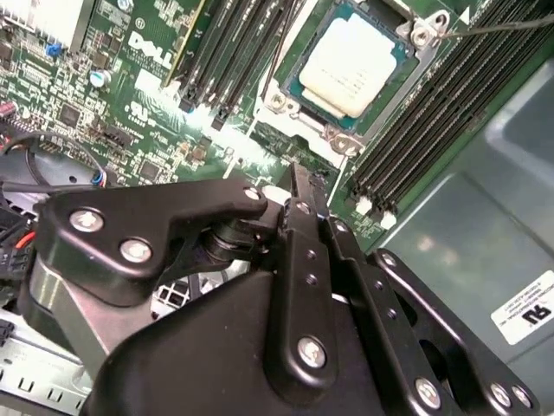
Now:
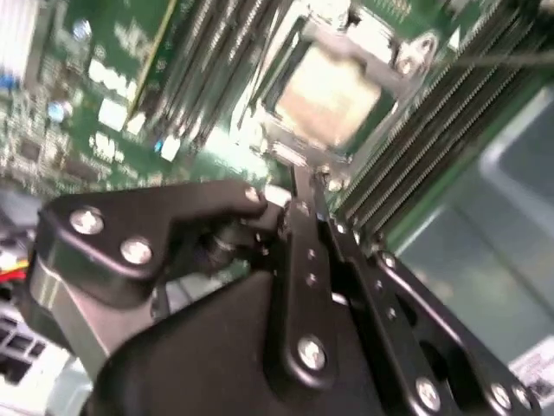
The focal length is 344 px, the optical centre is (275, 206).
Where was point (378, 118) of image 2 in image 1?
[393, 89]
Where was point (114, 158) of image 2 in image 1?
[147, 124]
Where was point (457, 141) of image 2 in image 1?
[465, 112]
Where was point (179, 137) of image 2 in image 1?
[209, 103]
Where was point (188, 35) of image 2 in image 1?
[221, 7]
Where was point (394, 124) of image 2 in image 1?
[407, 95]
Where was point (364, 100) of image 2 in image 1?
[381, 72]
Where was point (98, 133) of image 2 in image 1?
[133, 100]
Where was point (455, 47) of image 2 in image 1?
[466, 22]
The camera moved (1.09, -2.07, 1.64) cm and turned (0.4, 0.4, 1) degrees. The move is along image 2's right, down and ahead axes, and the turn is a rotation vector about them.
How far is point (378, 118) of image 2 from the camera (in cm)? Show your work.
Same point in image 1: (393, 89)
Lens distortion: small
With the camera's turn undone = (393, 89) rotated by (-0.4, -0.4, -1) degrees = (388, 90)
Parallax in y = 90 - 118 = -28 px
Pixels from centre = 90 - 206 = -116 px
Depth = (focal length * move down - pixels from centre * move ahead) / parallax = (344 * (-2.07) - (-116) * 1.64) / (-28) = (-712.08 - (-190.24)) / (-28) = -521.84 / (-28) = 18.6 cm
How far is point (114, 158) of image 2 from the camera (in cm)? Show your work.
Same point in image 1: (147, 124)
Lens distortion: small
With the camera's turn undone = (147, 124) rotated by (-0.4, -0.4, -1) degrees = (143, 129)
Parallax in x = 143 - 114 = 29 px
Pixels from centre = 143 - 275 = -132 px
Depth = (focal length * move right - pixels from centre * move ahead) / parallax = (344 * 1.09 - (-132) * 1.64) / 29 = (374.96 - (-216.48)) / 29 = 591.44 / 29 = 20.4 cm
